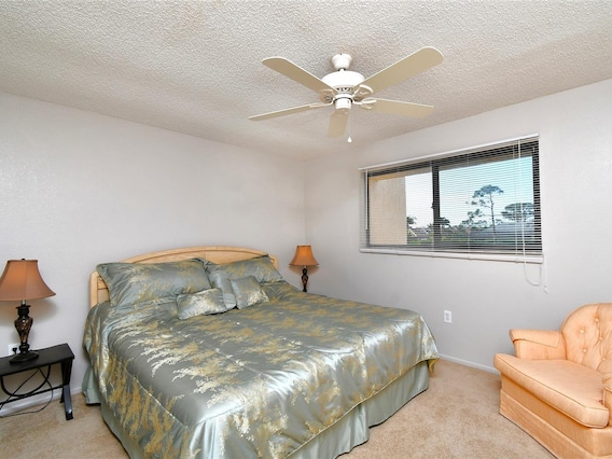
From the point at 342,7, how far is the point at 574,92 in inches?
86.0

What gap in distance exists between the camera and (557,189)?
2.52 m

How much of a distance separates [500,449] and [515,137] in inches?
95.8

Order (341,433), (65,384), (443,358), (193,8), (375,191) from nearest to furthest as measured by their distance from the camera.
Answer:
(193,8) < (341,433) < (65,384) < (443,358) < (375,191)

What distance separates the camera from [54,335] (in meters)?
2.64

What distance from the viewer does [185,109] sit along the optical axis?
110 inches

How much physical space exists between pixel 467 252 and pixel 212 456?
9.11ft

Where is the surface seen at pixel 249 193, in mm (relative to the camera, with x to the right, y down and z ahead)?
(-738, -476, 4082)

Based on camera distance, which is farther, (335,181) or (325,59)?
(335,181)

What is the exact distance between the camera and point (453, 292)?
10.3 feet

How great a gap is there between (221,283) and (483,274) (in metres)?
2.52

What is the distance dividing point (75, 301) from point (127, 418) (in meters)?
1.48

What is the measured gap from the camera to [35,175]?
8.48 feet

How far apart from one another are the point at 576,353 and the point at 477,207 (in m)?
1.41

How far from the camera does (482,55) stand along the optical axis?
1945 mm

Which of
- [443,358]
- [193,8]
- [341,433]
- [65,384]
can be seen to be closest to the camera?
[193,8]

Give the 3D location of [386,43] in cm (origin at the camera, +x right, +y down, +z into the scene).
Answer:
(47, -109, 180)

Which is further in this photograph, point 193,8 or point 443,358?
point 443,358

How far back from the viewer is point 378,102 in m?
1.94

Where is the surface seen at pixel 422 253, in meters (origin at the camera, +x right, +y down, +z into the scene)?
(1.28, 0.26, 3.34)

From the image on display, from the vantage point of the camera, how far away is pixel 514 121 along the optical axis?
2.73 metres

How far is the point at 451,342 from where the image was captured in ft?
10.4
